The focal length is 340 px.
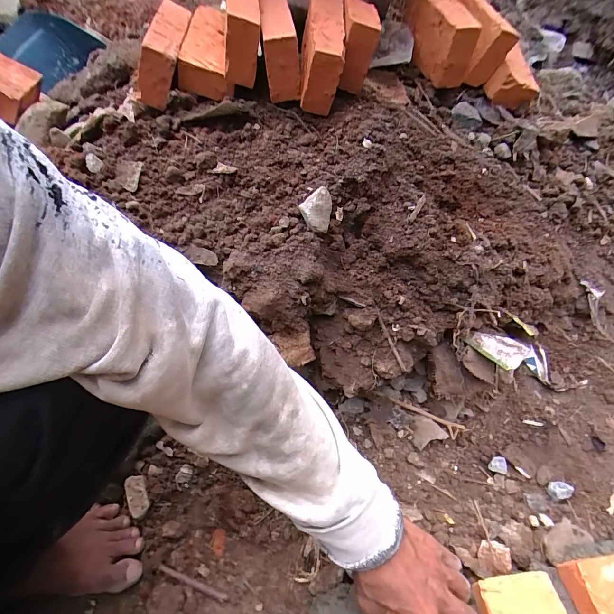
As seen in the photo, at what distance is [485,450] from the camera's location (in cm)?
53.7

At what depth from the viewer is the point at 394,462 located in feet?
1.707

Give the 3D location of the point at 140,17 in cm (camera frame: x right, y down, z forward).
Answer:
(-67.9, -118.0, 139.7)

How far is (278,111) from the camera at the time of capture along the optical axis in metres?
0.483

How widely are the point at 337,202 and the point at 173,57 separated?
11.37 inches

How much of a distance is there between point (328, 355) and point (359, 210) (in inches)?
7.70

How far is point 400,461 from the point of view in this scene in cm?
52.1

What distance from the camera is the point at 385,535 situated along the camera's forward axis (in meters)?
0.309

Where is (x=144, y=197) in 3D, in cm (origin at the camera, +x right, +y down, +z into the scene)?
(-19.7, -13.3, 41.6)

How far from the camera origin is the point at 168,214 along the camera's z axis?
424 mm

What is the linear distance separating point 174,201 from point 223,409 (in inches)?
10.69

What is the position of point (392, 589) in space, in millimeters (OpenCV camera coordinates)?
(76, 254, 307)

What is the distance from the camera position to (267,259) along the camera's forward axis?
399 mm

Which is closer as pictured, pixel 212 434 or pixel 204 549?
pixel 212 434

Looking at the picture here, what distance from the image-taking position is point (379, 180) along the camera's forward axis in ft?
1.326

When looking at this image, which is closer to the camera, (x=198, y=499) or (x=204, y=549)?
(x=204, y=549)

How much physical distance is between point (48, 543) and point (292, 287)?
36.7cm

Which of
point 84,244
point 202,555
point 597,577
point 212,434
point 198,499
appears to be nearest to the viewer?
point 84,244

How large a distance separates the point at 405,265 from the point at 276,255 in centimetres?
16.5

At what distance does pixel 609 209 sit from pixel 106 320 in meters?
0.727

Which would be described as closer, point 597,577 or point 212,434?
point 212,434

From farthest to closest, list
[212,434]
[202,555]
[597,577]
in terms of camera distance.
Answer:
[202,555], [597,577], [212,434]

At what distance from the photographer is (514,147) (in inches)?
20.12
